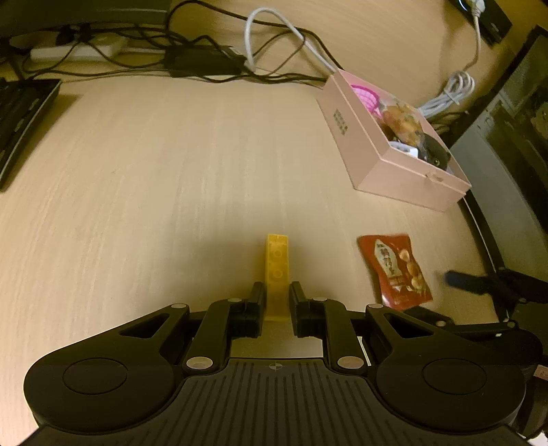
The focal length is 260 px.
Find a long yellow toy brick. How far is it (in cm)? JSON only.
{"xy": [276, 281], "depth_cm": 16.0}
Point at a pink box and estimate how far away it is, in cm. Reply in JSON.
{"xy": [377, 167], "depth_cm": 25.4}
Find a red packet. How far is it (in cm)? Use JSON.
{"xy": [404, 288], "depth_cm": 21.0}
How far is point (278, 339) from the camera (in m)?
0.161
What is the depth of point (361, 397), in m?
0.048
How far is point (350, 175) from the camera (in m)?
0.291
